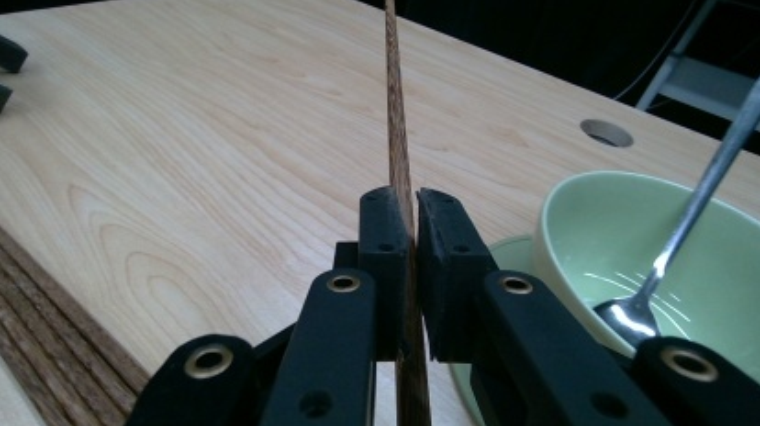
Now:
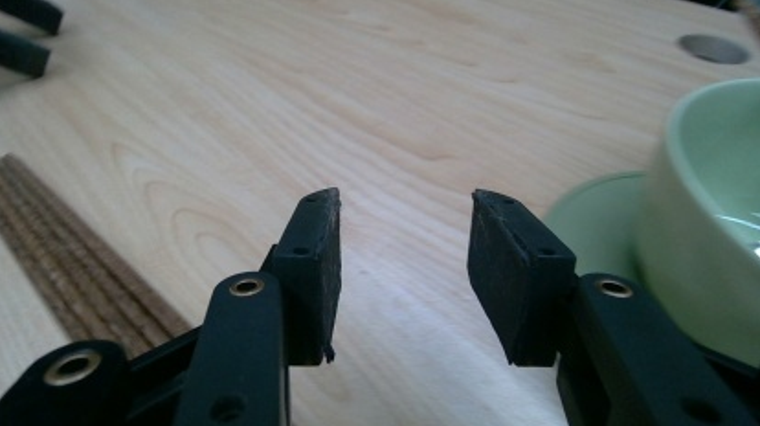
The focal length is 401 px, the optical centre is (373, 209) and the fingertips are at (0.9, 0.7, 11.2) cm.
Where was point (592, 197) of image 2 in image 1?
[500, 255]
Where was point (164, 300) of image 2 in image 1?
[113, 338]
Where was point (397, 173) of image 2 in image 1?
[338, 227]
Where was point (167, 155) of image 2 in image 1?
[125, 199]
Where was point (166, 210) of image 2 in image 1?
[119, 252]
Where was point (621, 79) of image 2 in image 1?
[533, 154]
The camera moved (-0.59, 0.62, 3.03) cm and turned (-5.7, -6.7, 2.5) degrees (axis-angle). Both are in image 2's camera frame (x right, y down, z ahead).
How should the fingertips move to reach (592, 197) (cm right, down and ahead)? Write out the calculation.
In image 1: (500, 255)
Lens distortion: small
Corrected for the turn = (500, 255) rotated by (5.7, 6.7, -2.5) degrees = (554, 209)
Parallax in x = 554 − 592 = -38 px
Pixels from centre = 554 − 373 = 181 px
Depth = (focal length × move right − pixels from centre × move ahead) / parallax = (401 × (-0.59) − 181 × 3.03) / (-38) = (-236.59 − 548.43) / (-38) = -785.02 / (-38) = 20.7 cm
Right of the camera = (x − centre x) × depth / focal length = (592 − 373) × 20.7 / 401 = 11.3 cm
Down from the camera = (y − centre y) × depth / focal length = (197 − 209) × 20.7 / 401 = -0.6 cm
From the fingertips = (right, down, depth) − fingertips = (11.3, -0.6, 20.7) − (0.9, 0.7, 11.2) = (10.4, -1.3, 9.5) cm
Between the fingers? no
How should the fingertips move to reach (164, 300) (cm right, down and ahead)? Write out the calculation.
In image 1: (113, 338)
Lens distortion: small
Corrected for the turn = (113, 338) rotated by (5.7, 6.7, -2.5) degrees = (185, 298)
Parallax in x = 185 − 164 = 21 px
Pixels from centre = 185 − 373 = -188 px
Depth = (focal length × move right − pixels from centre × move ahead) / parallax = (401 × (-0.59) − (-188) × 3.03) / 21 = (-236.59 − (-569.64)) / 21 = 333.05 / 21 = 15.9 cm
Right of the camera = (x − centre x) × depth / focal length = (164 − 373) × 15.9 / 401 = -8.3 cm
Down from the camera = (y − centre y) × depth / focal length = (300 − 209) × 15.9 / 401 = 3.6 cm
From the fingertips = (right, down, depth) − fingertips = (-8.3, 3.6, 15.9) − (0.9, 0.7, 11.2) = (-9.2, 2.9, 4.7) cm
Between the fingers? no
